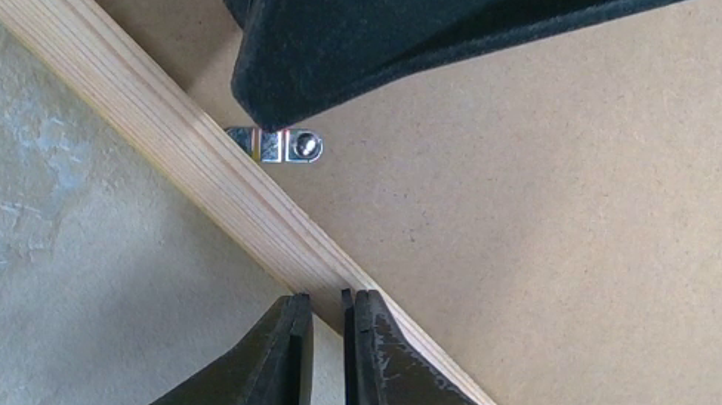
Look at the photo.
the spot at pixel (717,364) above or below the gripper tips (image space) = below
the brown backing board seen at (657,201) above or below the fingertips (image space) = above
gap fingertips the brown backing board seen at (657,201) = 119 millimeters
